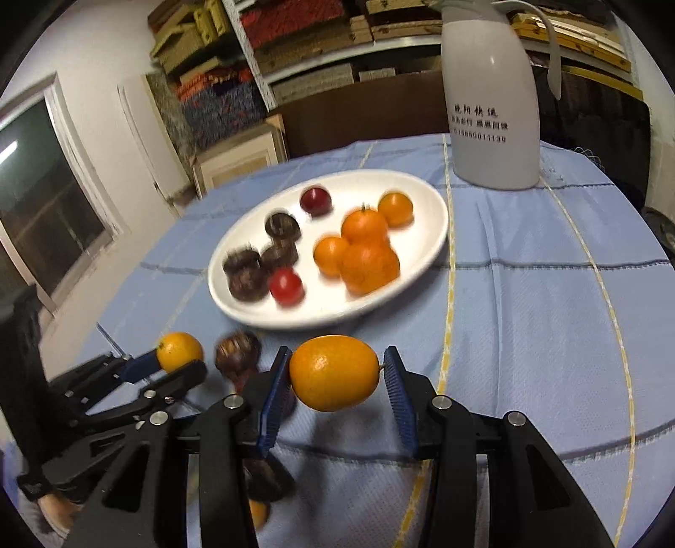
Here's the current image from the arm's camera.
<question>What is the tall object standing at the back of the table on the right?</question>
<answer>A white jug with a handle</answer>
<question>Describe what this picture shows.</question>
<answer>A black gripper holds an orange fruit above a table with a blue cloth, with a plate of mixed produce and a jug behind it.</answer>
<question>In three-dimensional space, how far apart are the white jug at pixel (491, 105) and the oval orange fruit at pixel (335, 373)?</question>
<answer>about 32.5 centimeters</answer>
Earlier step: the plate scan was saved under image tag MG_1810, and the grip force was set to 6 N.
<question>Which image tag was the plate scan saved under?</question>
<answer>The plate scan was saved under image tag MG_1810.</answer>
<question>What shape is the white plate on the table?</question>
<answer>The plate is oval.</answer>
